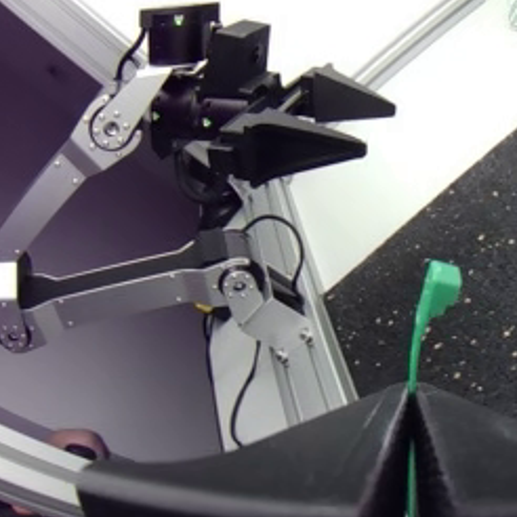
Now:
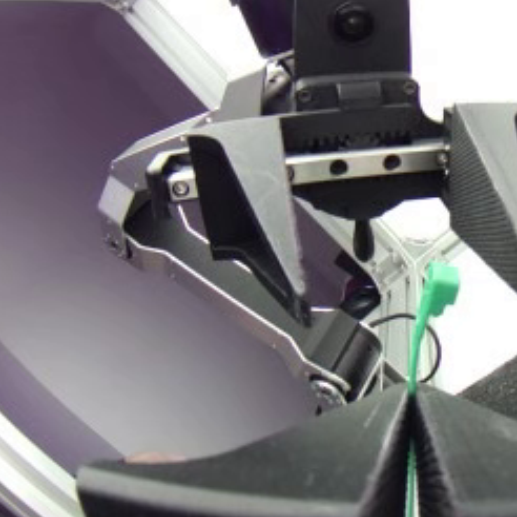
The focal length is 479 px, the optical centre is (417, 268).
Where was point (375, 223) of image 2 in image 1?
hidden
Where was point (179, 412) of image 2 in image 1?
[63, 359]
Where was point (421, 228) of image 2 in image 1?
hidden
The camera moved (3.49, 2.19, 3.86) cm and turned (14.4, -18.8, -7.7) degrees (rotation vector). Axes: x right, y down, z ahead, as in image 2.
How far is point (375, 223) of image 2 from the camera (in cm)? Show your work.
Match in image 1: hidden, so can't triangulate
Depth ~ 81.0 cm
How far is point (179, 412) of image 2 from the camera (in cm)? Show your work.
Match in image 1: (63, 359)
Lens distortion: too large to triangulate
Depth ~ 146.3 cm
